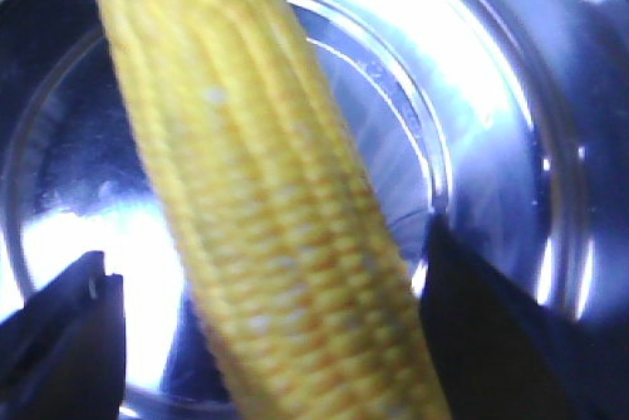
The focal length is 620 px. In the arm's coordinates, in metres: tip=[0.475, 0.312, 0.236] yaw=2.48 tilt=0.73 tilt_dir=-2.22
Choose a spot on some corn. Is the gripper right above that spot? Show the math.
Corn: pixel (249, 184)
Spot straight below the gripper: (274, 289)
Error right in the image: about -0.004 m
Error up in the image: about 0.016 m
Image right, in the arm's axes = (cos(yaw), sin(yaw)) = (cos(2.48), sin(2.48)) = (-0.789, 0.614)
Image up, in the arm's axes = (-sin(yaw), cos(yaw)) = (-0.614, -0.789)
Move = error right * image right + error up * image up = -0.004 * (-0.789, 0.614) + 0.016 * (-0.614, -0.789) = (-0.007, -0.015) m
Goal = tip + move = (0.475, 0.312) + (-0.007, -0.015) = (0.468, 0.297) m
Length of the move = sqrt((-0.007)^2 + (-0.015)^2) = 0.017 m
Lined up (within 0.02 m)? 0.017 < 0.02, so yes
